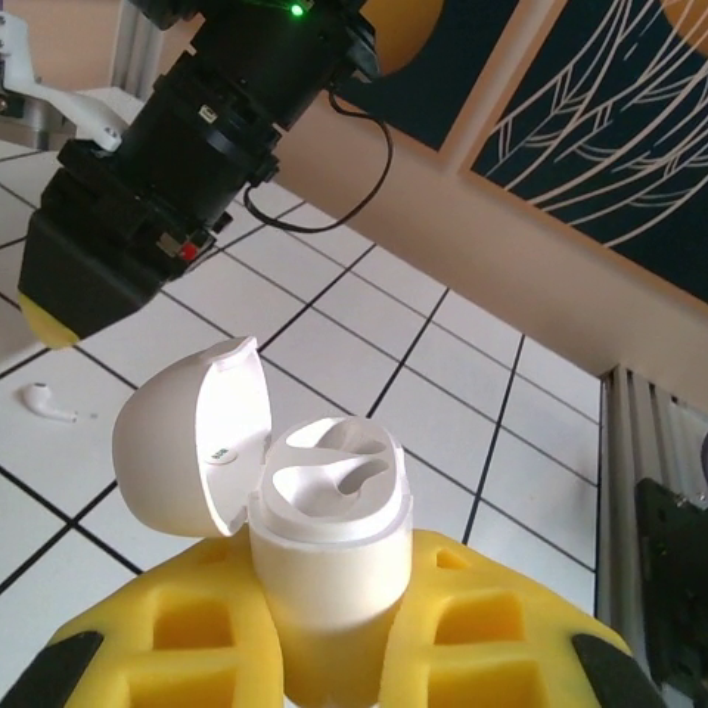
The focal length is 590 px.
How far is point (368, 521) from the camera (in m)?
0.07
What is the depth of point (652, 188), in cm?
61.1
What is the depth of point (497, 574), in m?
0.07
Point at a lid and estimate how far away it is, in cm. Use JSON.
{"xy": [192, 431], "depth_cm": 6.9}
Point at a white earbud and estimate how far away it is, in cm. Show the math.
Position in the image: (39, 398)
Edges: (27, 387), (63, 421)
Size in the image = sqrt((63 - 27)^2 + (421 - 387)^2) = 50 px
Real size ≈ 2.9 cm
Distance = focal length * real size / size in the image = 590 * 2.9 / 50 = 34.2 cm
